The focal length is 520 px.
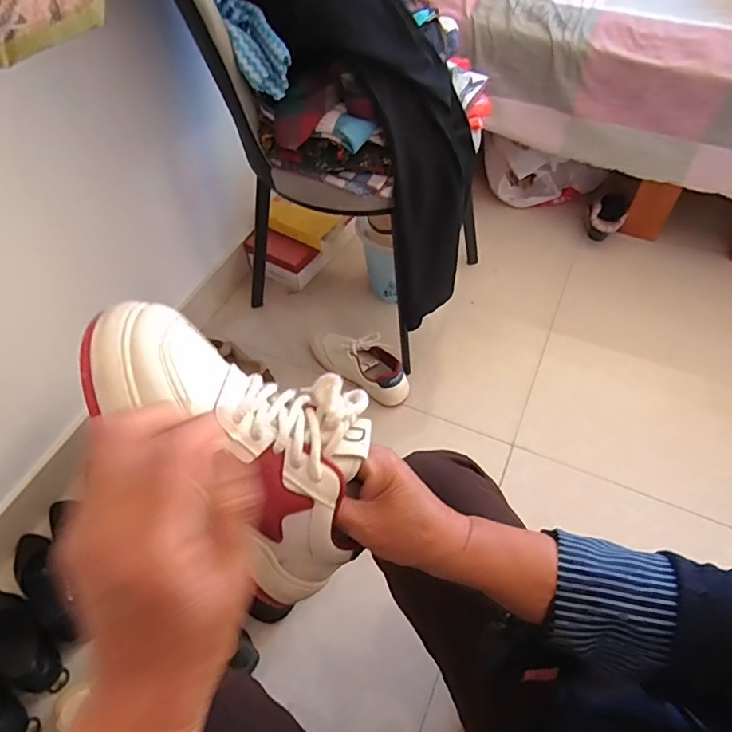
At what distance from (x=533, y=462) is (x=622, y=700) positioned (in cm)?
66.9

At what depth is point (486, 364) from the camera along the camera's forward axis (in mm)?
1195

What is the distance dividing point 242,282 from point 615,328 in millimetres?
1043

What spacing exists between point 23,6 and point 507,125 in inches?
44.82

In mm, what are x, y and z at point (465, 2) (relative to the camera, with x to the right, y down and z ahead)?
(235, -862, 1227)

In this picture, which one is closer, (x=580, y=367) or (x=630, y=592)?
(x=630, y=592)

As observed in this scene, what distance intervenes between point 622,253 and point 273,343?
952 mm

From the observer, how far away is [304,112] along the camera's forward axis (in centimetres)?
78.1

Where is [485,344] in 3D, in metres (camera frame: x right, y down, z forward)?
(0.279, -0.049, 1.210)

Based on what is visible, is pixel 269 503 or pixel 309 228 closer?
pixel 269 503

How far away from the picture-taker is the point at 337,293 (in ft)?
4.33

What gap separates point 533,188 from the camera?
152.2 cm

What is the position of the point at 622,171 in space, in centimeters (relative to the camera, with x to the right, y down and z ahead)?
(64.2, -48.9, 129.6)

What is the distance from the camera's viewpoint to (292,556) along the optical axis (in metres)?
0.35

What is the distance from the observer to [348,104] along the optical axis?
800mm

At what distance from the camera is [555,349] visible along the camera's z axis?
1.25m

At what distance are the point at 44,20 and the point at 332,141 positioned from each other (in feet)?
1.35

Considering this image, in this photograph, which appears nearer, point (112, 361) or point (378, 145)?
point (112, 361)

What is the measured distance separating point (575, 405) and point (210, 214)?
0.91 meters

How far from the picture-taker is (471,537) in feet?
1.15

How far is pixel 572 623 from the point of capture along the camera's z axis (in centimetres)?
33.3

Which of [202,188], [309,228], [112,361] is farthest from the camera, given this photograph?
[309,228]

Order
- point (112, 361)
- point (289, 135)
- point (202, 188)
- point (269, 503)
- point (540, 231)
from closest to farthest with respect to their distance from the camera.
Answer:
1. point (112, 361)
2. point (269, 503)
3. point (289, 135)
4. point (202, 188)
5. point (540, 231)
